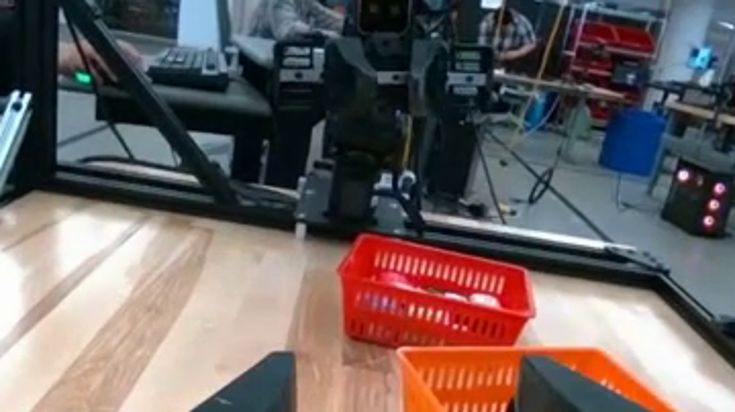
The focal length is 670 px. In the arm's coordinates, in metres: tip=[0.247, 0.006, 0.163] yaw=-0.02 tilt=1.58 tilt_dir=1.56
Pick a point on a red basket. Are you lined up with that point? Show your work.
Red basket: pixel (397, 317)
Spot straight below the gripper: below the picture
Error right in the picture ≈ 0.052 m
Error up in the picture ≈ 0.377 m
Picture right, in the arm's axes = (cos(yaw), sin(yaw)) = (cos(-0.02), sin(-0.02)) = (1.000, -0.020)
Picture up, in the arm's axes = (-sin(yaw), cos(yaw)) = (0.020, 1.000)
Move = error right × picture right + error up × picture up = 0.052 × (1.000, -0.020) + 0.377 × (0.020, 1.000) = (0.060, 0.376) m
New position = tip + move = (0.247, 0.006) + (0.060, 0.376) = (0.307, 0.382) m
Length of the move = √(0.060² + 0.376²) = 0.381 m
Lined up (within 0.02 m)? 0.381 ≥ 0.02, so no
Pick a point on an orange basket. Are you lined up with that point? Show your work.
Orange basket: pixel (460, 380)
Spot straight below the gripper: below the picture
Error right in the picture ≈ 0.086 m
Error up in the picture ≈ 0.278 m
Picture right, in the arm's axes = (cos(yaw), sin(yaw)) = (cos(-0.02), sin(-0.02)) = (1.000, -0.020)
Picture up, in the arm's axes = (-sin(yaw), cos(yaw)) = (0.020, 1.000)
Move = error right × picture right + error up × picture up = 0.086 × (1.000, -0.020) + 0.278 × (0.020, 1.000) = (0.092, 0.276) m
New position = tip + move = (0.247, 0.006) + (0.092, 0.276) = (0.339, 0.282) m
Length of the move = √(0.092² + 0.276²) = 0.291 m
Lined up (within 0.02 m)? 0.291 ≥ 0.02, so no
